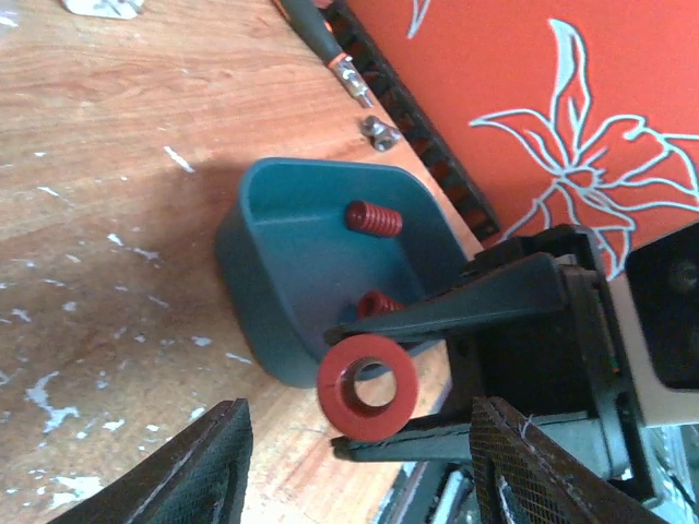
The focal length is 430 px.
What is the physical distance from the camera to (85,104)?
0.952ft

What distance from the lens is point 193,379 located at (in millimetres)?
256

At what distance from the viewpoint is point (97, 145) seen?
0.282 m

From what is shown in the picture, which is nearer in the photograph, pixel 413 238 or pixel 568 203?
pixel 413 238

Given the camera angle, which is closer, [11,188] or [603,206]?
[11,188]

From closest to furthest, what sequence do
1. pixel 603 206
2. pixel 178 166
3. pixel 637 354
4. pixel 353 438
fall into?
pixel 353 438
pixel 637 354
pixel 178 166
pixel 603 206

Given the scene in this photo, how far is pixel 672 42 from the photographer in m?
0.515

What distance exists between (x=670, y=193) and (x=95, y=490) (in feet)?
2.307

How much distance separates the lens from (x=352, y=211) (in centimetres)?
41.8

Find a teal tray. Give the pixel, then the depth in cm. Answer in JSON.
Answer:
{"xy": [273, 284], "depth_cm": 24.5}

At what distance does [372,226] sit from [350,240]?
27mm

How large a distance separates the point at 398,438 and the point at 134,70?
34.9 cm

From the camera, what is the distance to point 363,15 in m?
0.675

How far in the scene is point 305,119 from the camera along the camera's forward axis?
1.537 feet

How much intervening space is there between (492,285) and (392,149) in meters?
0.474

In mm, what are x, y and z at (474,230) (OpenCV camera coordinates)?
(192, -60, 696)

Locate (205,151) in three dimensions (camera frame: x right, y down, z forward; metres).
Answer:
(-0.124, -0.095, 0.347)

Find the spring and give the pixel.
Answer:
[368,386]

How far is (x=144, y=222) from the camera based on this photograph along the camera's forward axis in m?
0.281
